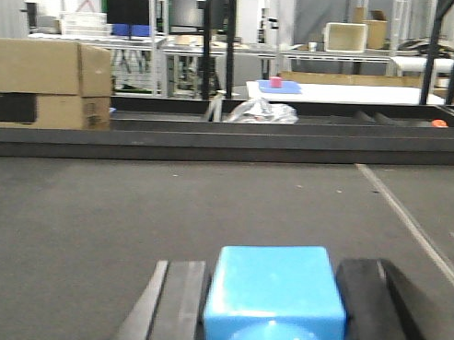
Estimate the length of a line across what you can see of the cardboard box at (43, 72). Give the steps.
Actual size ≈ 12.3 cm
Edge pixels: (42, 93), (45, 40)
Size in the image = √((45 - 42)² + (93 - 40)²) = 53 px
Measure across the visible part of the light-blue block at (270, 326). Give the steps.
Actual size ≈ 2.7 cm
Edge pixels: (204, 326), (343, 326)
Size in the image = 343 - 204 = 139 px
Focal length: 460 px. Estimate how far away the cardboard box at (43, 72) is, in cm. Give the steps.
Depth = focal length · actual size / size in the image = 460 · 12.3 / 53 = 106.8 cm
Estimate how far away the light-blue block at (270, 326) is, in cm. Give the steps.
Depth = focal length · actual size / size in the image = 460 · 2.7 / 139 = 8.9 cm
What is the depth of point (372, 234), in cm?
84.5
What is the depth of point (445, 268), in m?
0.75
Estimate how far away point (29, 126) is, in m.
1.12
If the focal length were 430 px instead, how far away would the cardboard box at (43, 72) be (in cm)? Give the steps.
Depth = focal length · actual size / size in the image = 430 · 12.3 / 53 = 99.8 cm
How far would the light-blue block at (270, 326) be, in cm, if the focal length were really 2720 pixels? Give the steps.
Depth = focal length · actual size / size in the image = 2720 · 2.7 / 139 = 52.8 cm
